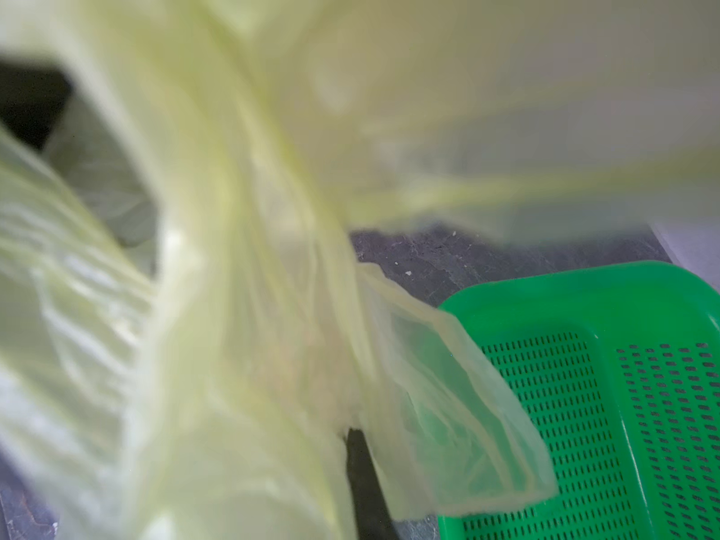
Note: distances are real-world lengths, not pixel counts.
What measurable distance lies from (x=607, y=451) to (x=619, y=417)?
34 mm

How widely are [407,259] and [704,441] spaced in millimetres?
288

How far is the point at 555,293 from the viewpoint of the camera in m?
0.234

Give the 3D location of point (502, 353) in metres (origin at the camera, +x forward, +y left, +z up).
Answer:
(0.317, -0.147, -0.081)

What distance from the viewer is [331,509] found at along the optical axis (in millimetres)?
64

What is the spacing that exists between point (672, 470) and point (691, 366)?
0.096 m

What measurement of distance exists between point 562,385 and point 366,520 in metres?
0.339

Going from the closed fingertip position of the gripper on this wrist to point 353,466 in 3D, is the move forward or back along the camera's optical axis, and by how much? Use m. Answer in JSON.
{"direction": "back", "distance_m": 0.020}

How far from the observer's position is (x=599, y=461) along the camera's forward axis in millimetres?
307

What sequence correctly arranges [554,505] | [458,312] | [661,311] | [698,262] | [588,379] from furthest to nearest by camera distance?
[698,262], [588,379], [554,505], [661,311], [458,312]

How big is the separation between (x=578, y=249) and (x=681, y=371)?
0.454ft

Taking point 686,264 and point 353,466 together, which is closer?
point 353,466

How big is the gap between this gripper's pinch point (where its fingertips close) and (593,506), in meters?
0.345

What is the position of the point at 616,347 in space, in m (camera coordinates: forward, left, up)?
(0.317, -0.263, -0.074)

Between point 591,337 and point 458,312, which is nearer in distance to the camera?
point 458,312

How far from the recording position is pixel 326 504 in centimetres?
6.5

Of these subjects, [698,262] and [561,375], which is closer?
[561,375]

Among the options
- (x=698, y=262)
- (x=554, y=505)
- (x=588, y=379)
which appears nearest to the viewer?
(x=554, y=505)

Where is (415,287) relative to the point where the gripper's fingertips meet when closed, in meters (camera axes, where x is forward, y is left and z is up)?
(0.230, -0.061, 0.033)

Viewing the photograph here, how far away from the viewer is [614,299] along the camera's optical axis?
0.890 feet

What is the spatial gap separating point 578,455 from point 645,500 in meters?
0.071

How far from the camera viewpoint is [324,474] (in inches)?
2.86

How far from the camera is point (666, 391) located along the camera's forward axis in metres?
0.284

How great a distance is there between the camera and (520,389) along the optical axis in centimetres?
31.2

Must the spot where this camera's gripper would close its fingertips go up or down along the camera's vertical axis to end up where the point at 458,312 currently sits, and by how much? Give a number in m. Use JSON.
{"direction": "up", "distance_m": 0.022}

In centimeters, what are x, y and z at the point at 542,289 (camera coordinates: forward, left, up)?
(23.2, -13.8, -1.3)

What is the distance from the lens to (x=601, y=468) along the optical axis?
12.05 inches
